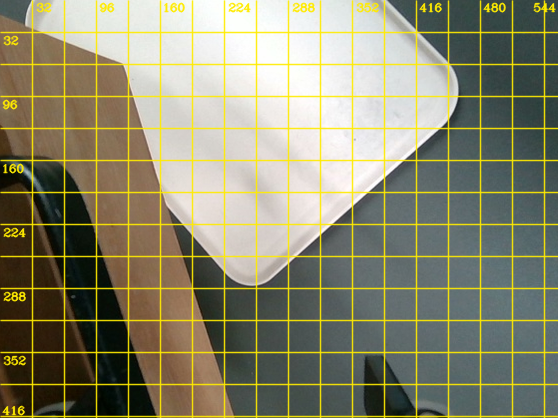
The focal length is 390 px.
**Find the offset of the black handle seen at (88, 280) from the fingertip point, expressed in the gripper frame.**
42 mm left, 45 mm up and 41 mm back, gripper frame.

